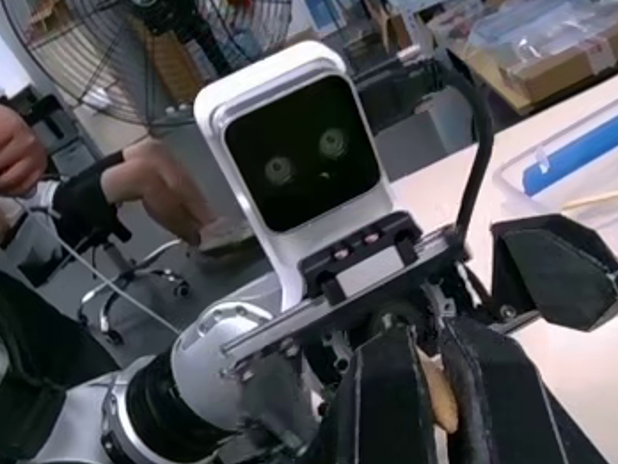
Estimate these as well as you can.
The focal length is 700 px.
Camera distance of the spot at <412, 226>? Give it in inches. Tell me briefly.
8.2 inches or so.
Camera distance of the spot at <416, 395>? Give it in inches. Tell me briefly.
2.9 inches or so.
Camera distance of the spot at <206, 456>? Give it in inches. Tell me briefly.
13.5 inches or so.
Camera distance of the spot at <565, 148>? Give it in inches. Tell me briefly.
20.0 inches or so.
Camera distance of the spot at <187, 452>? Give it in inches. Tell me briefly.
13.2 inches or so.
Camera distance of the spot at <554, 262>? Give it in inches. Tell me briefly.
7.2 inches or so.
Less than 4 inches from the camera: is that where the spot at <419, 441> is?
yes
